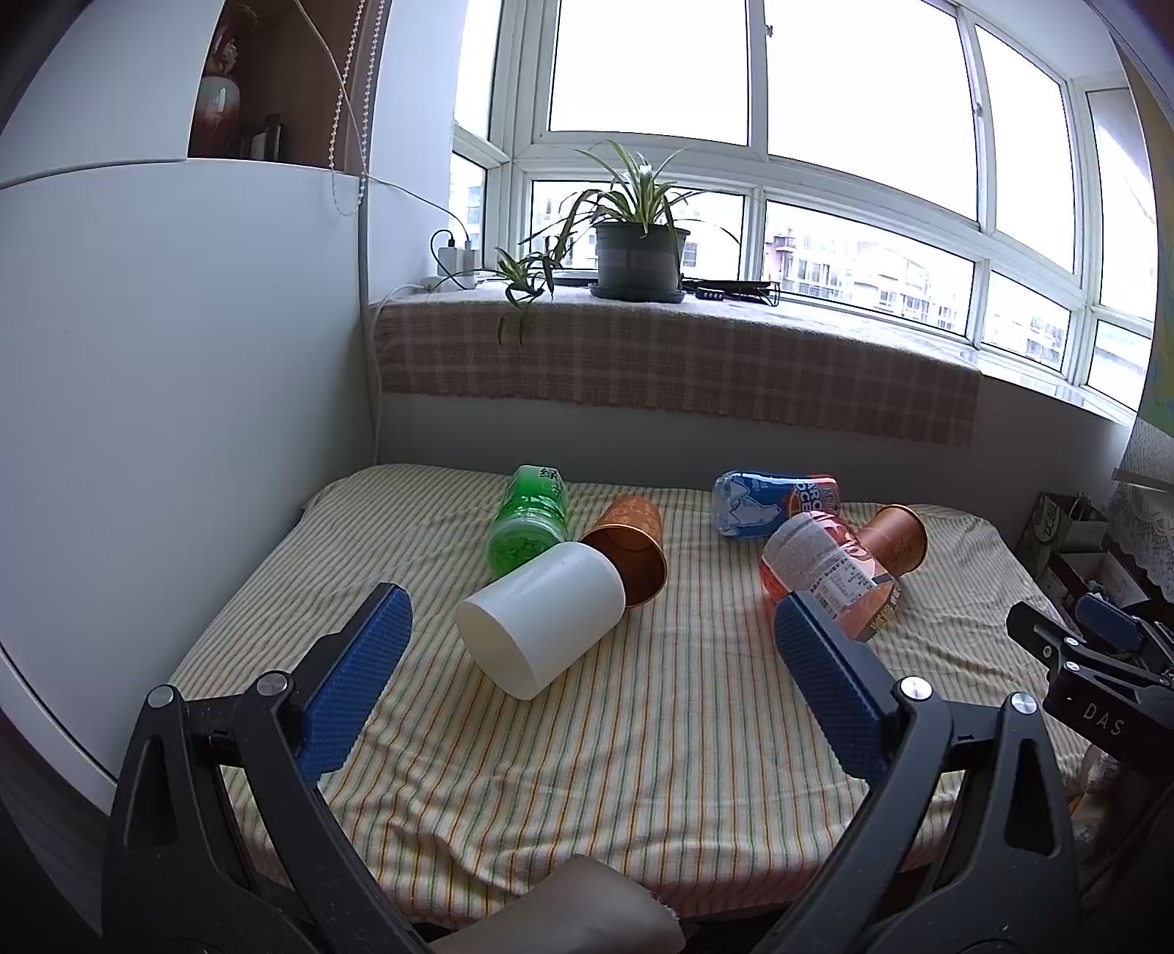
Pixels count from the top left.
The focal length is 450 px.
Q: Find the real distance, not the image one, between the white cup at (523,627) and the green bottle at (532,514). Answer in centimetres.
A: 11.7 centimetres
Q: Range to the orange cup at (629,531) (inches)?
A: 13.0 inches
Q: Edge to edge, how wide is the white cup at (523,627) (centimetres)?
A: 6.5 centimetres
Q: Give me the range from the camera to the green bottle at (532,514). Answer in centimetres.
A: 33.7 centimetres
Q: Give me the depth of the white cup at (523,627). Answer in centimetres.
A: 23.2 centimetres
